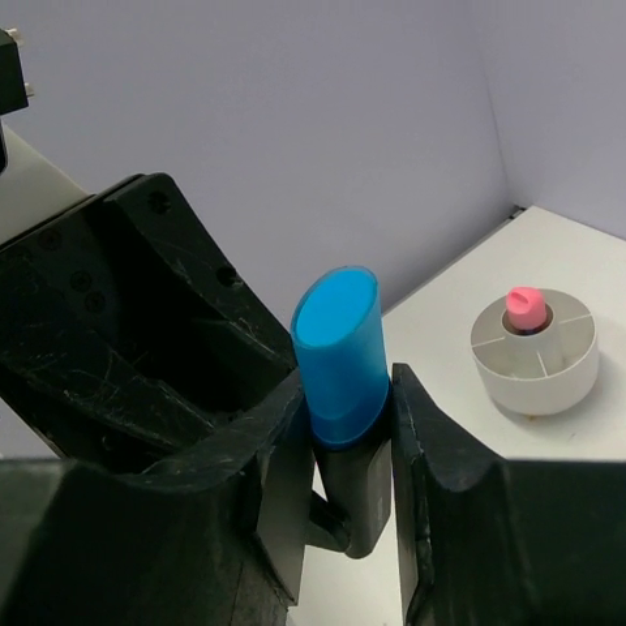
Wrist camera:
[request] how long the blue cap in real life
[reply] 1.6 inches
